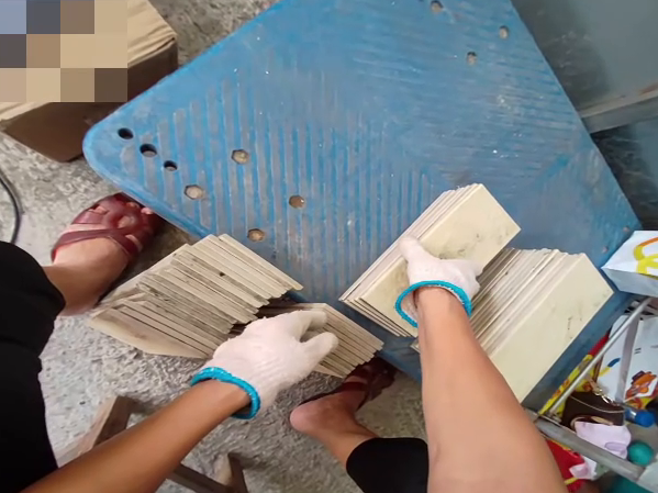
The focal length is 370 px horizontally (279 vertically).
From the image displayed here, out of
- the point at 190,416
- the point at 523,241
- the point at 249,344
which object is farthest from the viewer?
the point at 523,241

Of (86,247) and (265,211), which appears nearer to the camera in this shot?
(265,211)

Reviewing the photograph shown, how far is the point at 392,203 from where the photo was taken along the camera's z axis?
493 mm

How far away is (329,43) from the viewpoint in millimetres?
448

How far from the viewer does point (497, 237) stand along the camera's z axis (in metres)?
0.49

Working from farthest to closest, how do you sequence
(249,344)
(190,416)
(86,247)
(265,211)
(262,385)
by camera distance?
1. (86,247)
2. (265,211)
3. (249,344)
4. (262,385)
5. (190,416)

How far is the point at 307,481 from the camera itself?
0.66 m

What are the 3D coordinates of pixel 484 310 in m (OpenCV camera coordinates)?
(0.211, 0.114, 0.481)

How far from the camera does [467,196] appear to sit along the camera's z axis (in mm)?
469

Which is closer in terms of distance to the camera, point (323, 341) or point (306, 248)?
point (323, 341)

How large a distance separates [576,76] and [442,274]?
0.50 m

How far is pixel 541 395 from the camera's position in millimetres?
639

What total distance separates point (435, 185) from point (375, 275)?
0.628ft

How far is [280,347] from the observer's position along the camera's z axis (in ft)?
0.94

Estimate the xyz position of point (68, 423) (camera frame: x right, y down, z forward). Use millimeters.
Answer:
(-388, 346, 521)

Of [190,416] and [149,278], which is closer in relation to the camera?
[190,416]

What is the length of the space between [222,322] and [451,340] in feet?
0.75

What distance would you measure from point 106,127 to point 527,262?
0.53 m

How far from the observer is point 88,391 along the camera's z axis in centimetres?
53.3

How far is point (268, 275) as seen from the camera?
0.39 meters

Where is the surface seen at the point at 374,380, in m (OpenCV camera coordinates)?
(0.086, 0.329, 0.649)

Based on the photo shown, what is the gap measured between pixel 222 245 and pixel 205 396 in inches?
7.28

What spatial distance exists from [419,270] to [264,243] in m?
0.18
